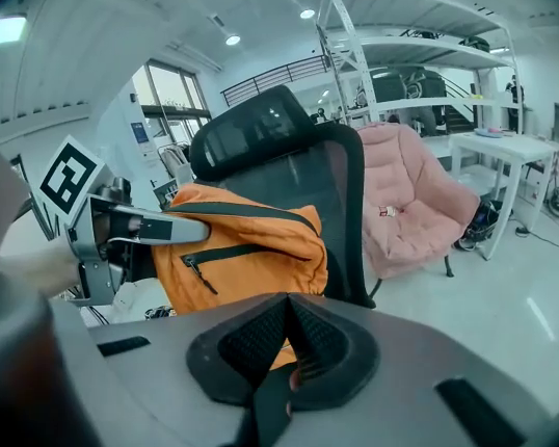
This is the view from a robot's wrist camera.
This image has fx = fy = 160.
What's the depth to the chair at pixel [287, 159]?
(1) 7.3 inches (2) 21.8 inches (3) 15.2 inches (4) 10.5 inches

3

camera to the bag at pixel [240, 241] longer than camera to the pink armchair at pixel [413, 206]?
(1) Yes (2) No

2

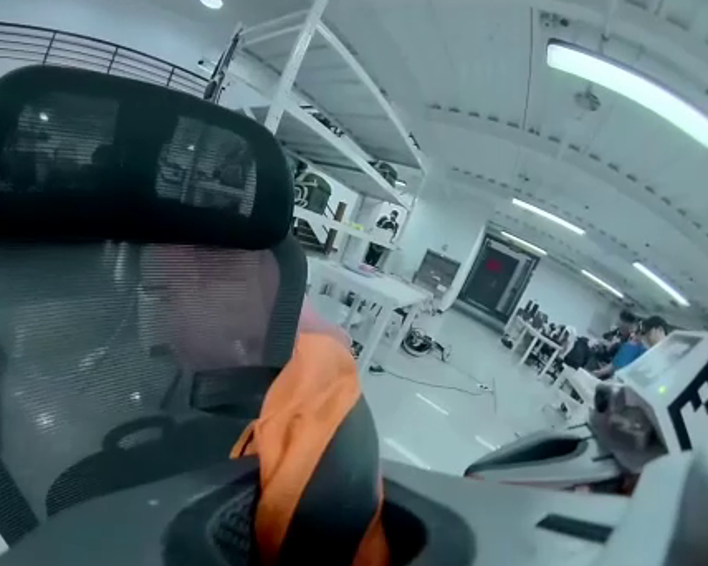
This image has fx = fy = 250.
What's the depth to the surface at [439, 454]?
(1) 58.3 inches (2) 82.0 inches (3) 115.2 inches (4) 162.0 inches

1

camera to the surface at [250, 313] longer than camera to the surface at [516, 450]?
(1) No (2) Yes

2

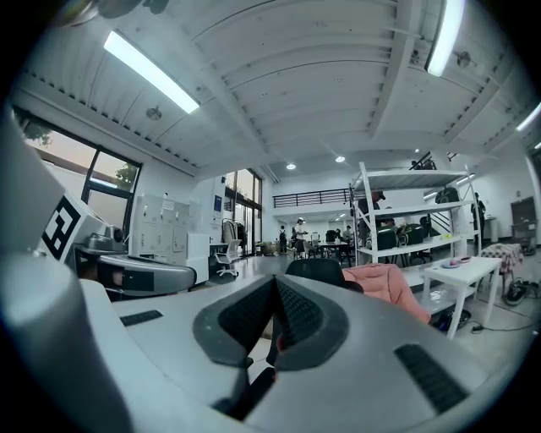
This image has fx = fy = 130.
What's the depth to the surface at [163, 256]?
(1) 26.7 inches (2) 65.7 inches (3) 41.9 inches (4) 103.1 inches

2

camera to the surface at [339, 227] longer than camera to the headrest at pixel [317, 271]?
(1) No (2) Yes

2

